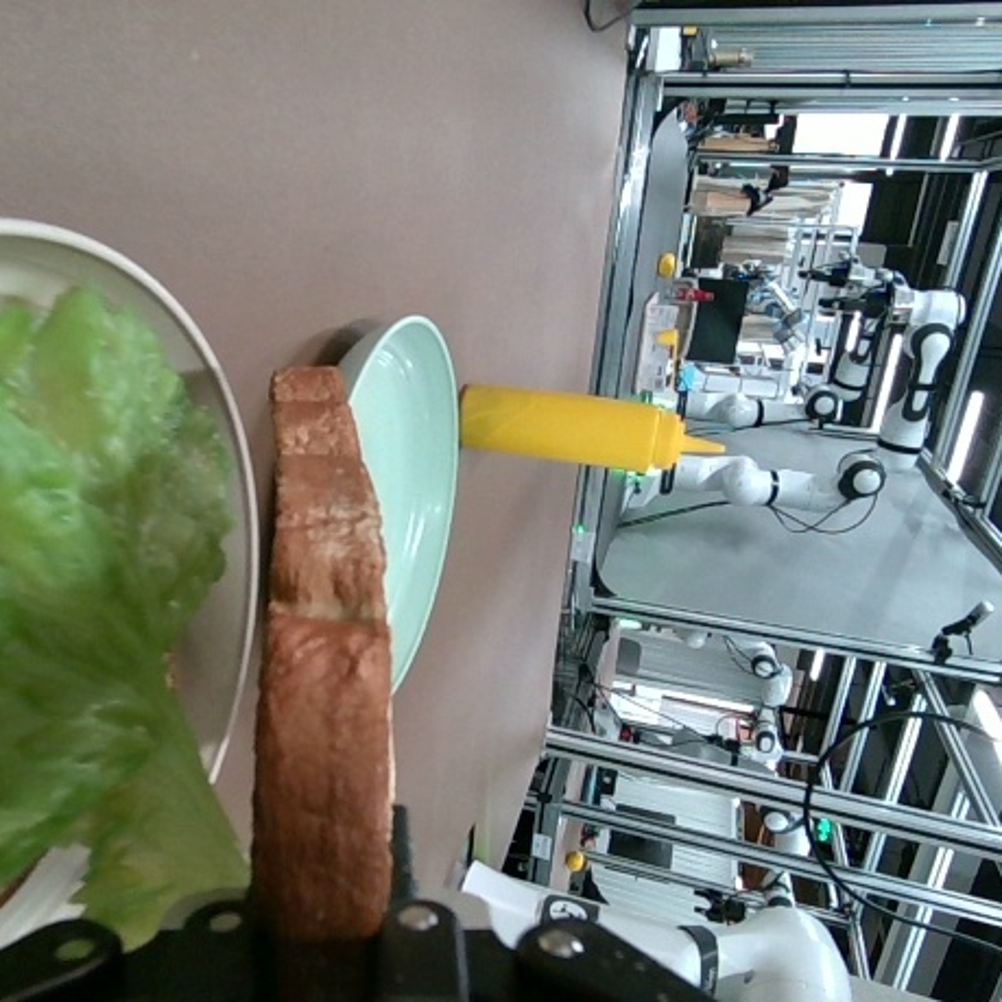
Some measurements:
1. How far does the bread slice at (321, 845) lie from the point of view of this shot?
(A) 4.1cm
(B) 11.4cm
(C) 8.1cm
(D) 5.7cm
(B) 11.4cm
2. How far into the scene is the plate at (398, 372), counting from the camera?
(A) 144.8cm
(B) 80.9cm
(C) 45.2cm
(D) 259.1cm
(C) 45.2cm
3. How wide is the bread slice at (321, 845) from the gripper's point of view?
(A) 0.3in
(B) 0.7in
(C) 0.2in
(B) 0.7in
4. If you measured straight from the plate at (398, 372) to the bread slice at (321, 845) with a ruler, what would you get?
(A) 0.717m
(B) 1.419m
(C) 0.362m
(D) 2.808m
(C) 0.362m
